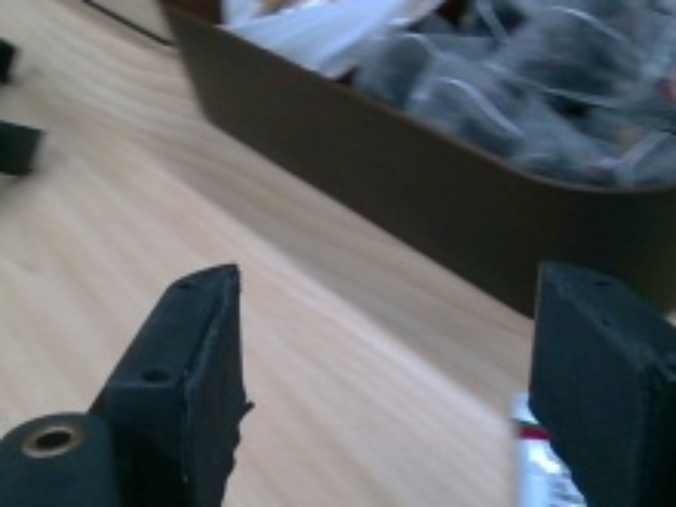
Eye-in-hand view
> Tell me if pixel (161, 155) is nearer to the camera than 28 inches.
yes
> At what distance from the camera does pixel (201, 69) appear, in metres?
approximately 0.285 metres
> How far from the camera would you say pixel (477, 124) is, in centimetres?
approximately 20.0 centimetres
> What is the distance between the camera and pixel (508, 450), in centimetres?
approximately 19.3 centimetres
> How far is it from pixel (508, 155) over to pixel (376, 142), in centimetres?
approximately 4.5 centimetres
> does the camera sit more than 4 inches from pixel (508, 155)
yes
